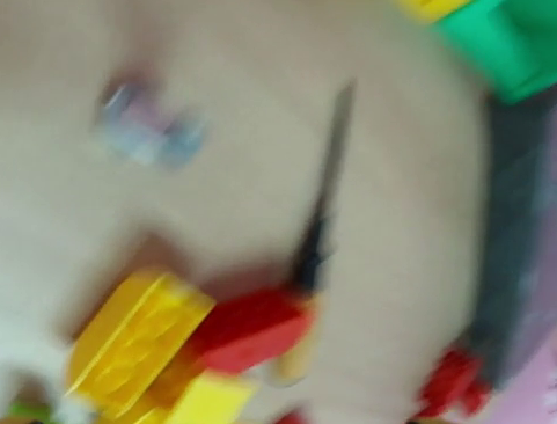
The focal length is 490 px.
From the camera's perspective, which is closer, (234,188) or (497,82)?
(234,188)

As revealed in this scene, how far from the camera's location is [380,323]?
33.6 centimetres

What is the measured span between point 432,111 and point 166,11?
0.607 ft

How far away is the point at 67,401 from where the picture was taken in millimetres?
203

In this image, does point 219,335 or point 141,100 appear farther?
point 219,335

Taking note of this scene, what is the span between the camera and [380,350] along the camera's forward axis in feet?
1.148

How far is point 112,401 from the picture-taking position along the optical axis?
19.3cm

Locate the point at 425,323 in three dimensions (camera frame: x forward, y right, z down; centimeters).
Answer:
(38.2, 12.3, 9.1)

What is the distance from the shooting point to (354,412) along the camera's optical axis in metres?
0.366

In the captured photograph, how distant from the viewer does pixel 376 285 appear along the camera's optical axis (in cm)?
31.5

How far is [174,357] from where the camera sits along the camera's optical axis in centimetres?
21.3

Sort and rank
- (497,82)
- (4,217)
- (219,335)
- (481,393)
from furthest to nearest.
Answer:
(481,393) > (497,82) > (219,335) > (4,217)

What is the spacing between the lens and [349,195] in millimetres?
269

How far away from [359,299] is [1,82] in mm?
243

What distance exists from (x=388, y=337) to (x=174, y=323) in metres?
0.203

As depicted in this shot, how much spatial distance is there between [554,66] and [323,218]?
19.3 centimetres

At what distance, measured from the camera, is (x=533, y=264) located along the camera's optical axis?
0.346 m

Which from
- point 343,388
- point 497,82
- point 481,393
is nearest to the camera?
point 497,82

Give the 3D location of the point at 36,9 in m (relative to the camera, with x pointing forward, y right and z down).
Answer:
(0.143, -0.082, -0.071)

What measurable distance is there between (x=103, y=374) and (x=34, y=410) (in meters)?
0.046

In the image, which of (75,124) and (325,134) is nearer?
(75,124)

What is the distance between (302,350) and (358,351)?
3.53 inches

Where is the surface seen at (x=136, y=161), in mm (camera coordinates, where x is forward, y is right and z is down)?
(187, -56, -20)
